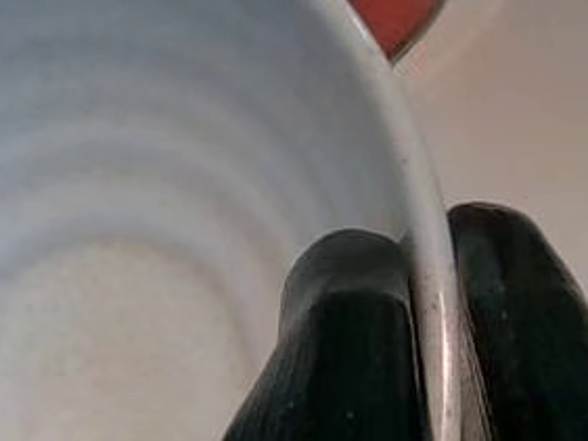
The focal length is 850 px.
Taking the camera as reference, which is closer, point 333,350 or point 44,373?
point 333,350

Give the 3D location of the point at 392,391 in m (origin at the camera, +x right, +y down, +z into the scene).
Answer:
(0.008, 0.013, 0.067)

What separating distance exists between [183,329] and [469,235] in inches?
2.66

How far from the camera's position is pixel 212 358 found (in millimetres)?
133

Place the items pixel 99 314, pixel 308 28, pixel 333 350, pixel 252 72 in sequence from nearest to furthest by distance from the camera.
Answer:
pixel 333 350 → pixel 308 28 → pixel 252 72 → pixel 99 314

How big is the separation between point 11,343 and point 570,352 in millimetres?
109

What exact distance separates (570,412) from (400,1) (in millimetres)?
227

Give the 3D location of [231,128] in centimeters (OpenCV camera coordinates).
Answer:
(-1.0, -1.4, 13.2)

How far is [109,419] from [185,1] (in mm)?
66

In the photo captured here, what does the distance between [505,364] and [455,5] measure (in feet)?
0.77

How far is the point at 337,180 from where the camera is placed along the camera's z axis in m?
0.11

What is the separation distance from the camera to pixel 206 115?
13.4cm

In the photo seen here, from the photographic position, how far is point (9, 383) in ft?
0.48

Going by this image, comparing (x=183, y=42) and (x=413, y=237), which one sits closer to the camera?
(x=413, y=237)

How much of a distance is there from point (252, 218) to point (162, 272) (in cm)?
2.0

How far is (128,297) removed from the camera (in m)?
0.14

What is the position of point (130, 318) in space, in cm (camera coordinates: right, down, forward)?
(-2.7, 1.6, 14.3)

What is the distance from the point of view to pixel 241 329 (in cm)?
13.2

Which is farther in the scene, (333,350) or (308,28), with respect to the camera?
(308,28)

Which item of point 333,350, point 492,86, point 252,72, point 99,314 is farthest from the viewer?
point 492,86

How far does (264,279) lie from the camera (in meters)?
0.13

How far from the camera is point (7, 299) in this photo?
0.499 feet

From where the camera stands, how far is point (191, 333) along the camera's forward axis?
0.14 metres
